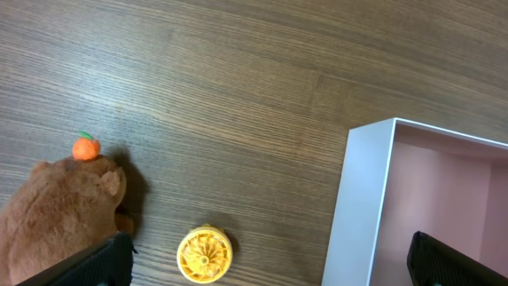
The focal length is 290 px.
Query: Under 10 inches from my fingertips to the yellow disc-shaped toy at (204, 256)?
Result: yes
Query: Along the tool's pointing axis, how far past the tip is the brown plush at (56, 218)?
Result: 88 millimetres from the fingertips.
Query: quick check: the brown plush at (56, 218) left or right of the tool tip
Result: Going by the photo, left.
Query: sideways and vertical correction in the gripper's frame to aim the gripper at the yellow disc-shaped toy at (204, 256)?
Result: Move 63 millimetres left and 140 millimetres down.
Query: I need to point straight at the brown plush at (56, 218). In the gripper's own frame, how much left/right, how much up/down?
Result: Go 154 millimetres left and 65 millimetres down.
